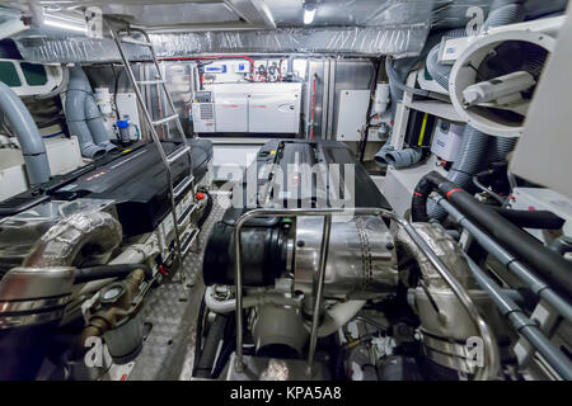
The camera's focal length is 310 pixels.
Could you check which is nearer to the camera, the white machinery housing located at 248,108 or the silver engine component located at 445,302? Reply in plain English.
the silver engine component
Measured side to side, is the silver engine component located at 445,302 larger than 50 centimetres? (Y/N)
N
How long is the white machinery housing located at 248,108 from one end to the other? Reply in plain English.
Roughly 124 centimetres.
